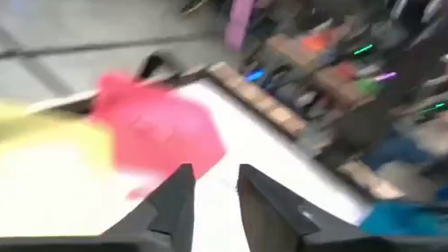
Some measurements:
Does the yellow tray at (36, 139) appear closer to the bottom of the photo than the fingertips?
No.
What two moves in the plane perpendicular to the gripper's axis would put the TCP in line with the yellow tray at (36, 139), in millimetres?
181 mm left, 64 mm down.
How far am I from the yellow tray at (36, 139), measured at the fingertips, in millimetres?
276 mm.
